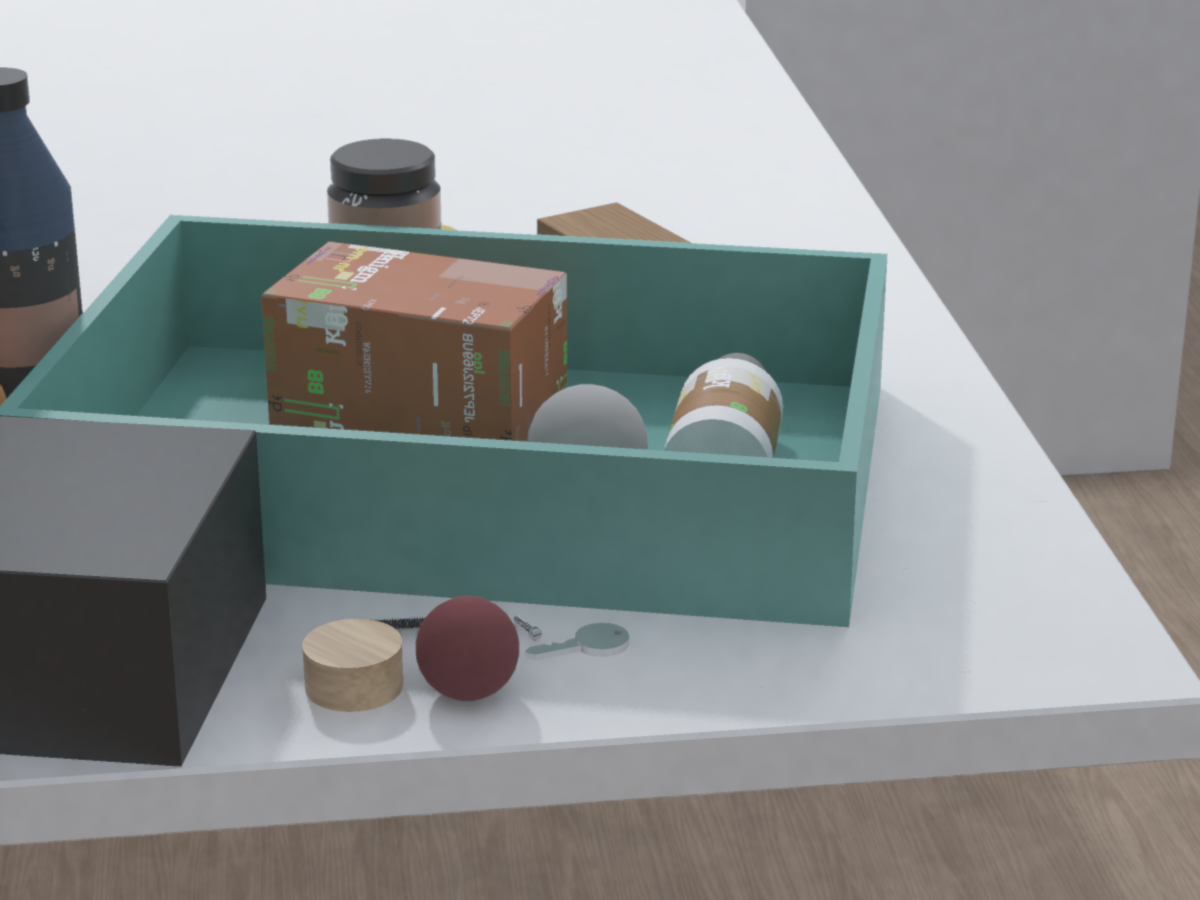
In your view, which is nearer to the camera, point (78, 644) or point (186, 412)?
point (78, 644)

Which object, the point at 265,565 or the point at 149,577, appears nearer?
the point at 149,577

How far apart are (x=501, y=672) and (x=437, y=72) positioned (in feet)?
2.937

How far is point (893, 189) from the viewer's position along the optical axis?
263.0cm

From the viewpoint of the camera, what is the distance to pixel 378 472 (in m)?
1.114

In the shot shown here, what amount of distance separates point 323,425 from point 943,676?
36.4 centimetres

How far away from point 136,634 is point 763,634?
27.6 cm

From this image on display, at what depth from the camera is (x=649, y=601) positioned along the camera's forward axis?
1121 mm

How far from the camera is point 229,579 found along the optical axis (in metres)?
1.066

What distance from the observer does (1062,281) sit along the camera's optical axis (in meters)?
2.700

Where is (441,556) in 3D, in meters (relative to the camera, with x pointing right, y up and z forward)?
(-0.070, -0.047, 1.127)

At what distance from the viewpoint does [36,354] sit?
1232 mm

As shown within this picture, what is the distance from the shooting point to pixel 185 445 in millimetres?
1083

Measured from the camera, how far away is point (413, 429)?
1.261m

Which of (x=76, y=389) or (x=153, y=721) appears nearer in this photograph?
(x=153, y=721)

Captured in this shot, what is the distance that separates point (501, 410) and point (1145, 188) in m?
1.574

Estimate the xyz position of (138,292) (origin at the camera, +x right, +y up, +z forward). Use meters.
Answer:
(-0.233, 0.079, 1.294)
